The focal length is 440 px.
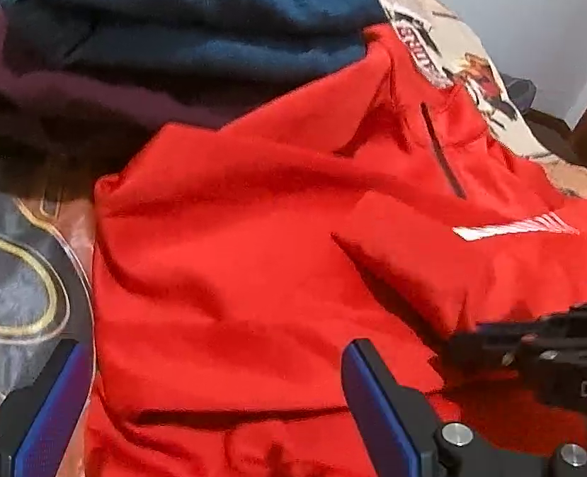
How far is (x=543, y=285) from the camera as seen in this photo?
299mm

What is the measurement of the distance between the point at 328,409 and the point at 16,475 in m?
0.159

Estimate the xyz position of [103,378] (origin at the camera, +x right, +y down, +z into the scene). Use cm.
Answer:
(-9.3, 7.1, 19.4)

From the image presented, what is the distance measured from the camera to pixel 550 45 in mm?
1668

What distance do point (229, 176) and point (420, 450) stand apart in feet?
0.637

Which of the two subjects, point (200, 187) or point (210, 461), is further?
point (200, 187)

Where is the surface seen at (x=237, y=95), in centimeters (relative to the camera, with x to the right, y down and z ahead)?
(-3.3, -8.8, 25.7)

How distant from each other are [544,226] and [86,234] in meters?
0.377

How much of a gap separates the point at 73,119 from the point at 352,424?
0.713ft

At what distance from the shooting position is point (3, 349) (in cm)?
18.9

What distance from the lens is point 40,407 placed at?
7.4 cm

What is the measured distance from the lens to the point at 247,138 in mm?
243

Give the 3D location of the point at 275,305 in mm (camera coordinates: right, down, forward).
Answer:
(-9, 35, 228)

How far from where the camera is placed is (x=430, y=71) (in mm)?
622

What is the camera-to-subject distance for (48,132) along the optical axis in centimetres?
21.5

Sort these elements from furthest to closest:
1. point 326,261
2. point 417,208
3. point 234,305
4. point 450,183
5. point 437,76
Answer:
1. point 437,76
2. point 450,183
3. point 417,208
4. point 326,261
5. point 234,305

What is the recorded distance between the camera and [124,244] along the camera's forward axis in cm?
23.0

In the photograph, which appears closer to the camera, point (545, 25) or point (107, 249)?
point (107, 249)

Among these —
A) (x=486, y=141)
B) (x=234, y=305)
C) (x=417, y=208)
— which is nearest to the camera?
(x=234, y=305)

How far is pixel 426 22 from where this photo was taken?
69.8 cm

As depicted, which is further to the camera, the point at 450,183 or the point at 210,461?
the point at 450,183

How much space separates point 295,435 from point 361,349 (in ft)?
0.334

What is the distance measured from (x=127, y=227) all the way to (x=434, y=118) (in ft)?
1.026
